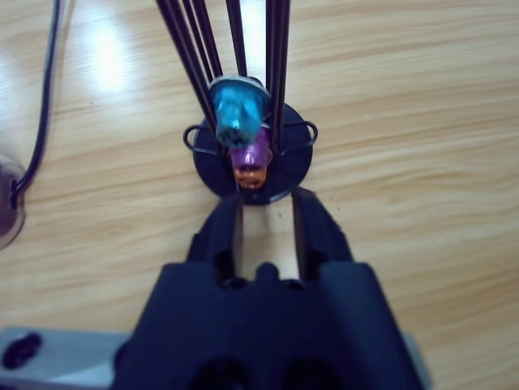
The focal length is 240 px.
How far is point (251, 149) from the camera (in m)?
0.153
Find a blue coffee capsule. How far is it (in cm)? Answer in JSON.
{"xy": [240, 99], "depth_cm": 12.2}
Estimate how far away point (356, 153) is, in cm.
22.7
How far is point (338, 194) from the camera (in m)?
0.218
